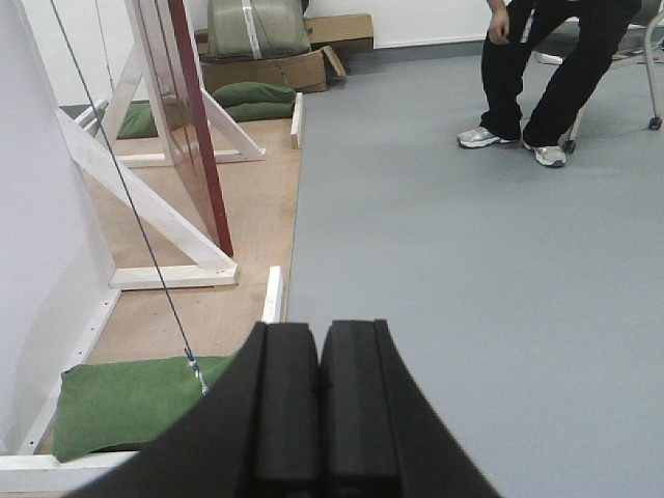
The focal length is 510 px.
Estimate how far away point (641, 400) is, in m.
1.161
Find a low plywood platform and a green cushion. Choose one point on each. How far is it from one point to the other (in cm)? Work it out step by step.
Low plywood platform: pixel (244, 175), depth ≈ 231.3 cm
Green cushion: pixel (125, 399), depth ≈ 104.0 cm
Difference in the image plane ≈ 58.0 cm
Depth difference = 231.3 - 104.0 = 127.3 cm
Straight-line distance = √(difference in the image plane² + depth difference²) = √(58.0² + 127.3²) = 139.9 cm
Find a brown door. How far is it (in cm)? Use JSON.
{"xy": [200, 136], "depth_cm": 152.4}
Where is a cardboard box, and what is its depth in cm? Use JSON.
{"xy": [279, 72], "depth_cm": 325.1}
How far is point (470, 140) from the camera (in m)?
2.405
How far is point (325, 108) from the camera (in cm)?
305.7
